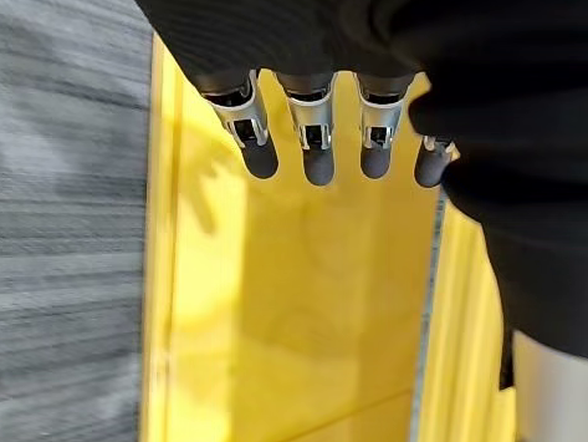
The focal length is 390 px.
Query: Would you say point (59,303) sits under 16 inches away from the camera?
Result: no
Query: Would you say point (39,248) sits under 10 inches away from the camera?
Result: no
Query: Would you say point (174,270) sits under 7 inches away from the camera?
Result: no
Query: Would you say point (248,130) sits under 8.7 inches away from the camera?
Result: yes
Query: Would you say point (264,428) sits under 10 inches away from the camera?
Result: no
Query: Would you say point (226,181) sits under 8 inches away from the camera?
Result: no
